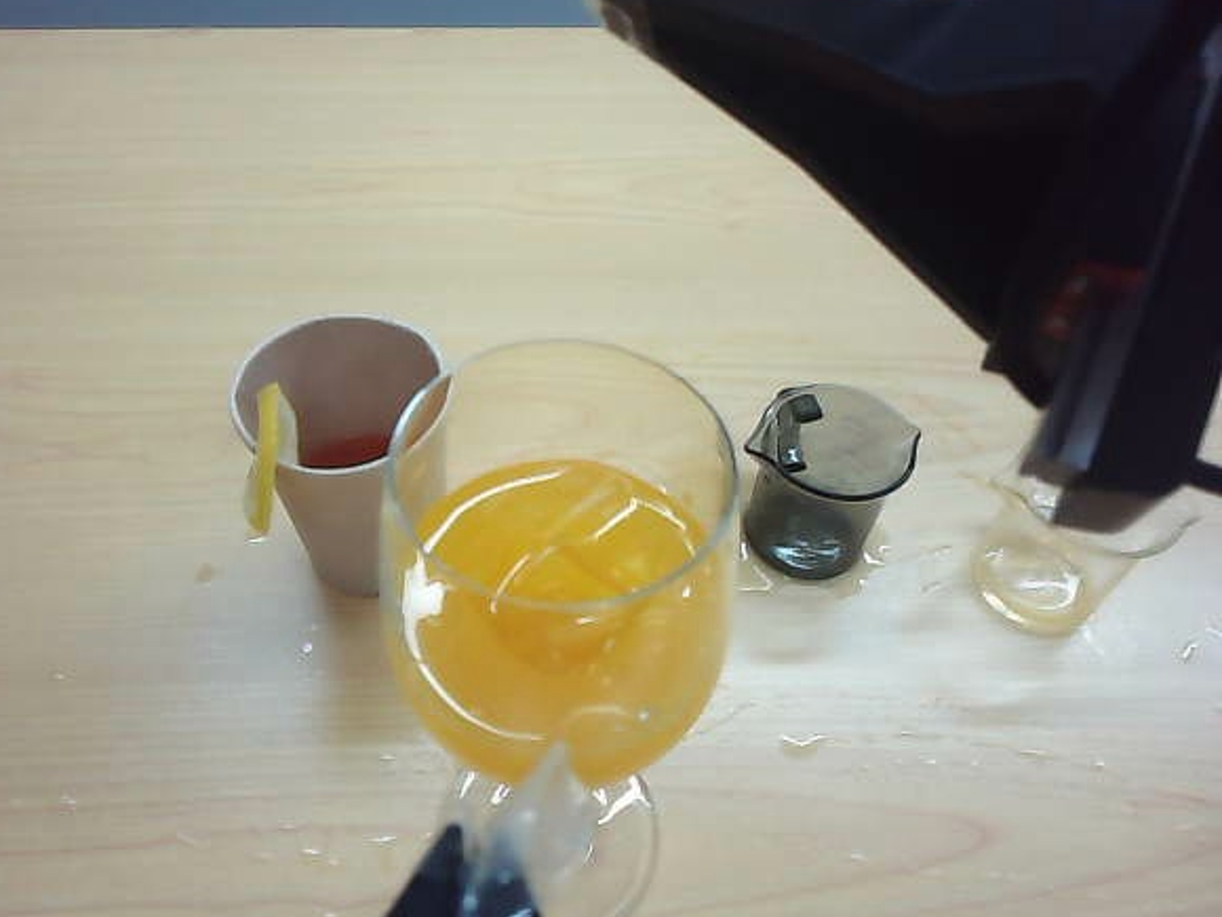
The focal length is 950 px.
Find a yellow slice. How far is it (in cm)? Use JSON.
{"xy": [279, 435], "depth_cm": 30.5}
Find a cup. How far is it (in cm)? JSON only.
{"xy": [348, 374], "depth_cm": 36.5}
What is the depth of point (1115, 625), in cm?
38.6
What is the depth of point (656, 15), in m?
0.143
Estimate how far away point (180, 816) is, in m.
0.329
